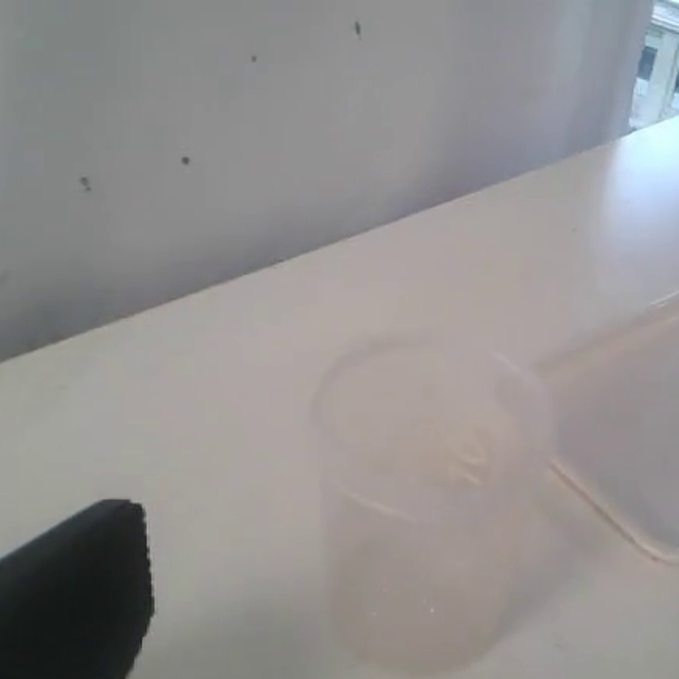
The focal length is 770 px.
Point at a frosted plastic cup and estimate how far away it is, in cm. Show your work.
Position in the image: (431, 428)
Edges: (424, 337), (454, 665)
Size in the image = sqrt((454 - 424)^2 + (665 - 337)^2) = 329 px
Real size: about 15.6 cm
Depth = focal length * real size / size in the image = 770 * 15.6 / 329 = 36.5 cm
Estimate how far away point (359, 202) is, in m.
0.70
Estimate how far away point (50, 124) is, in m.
0.49
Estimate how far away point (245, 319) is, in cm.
56.6
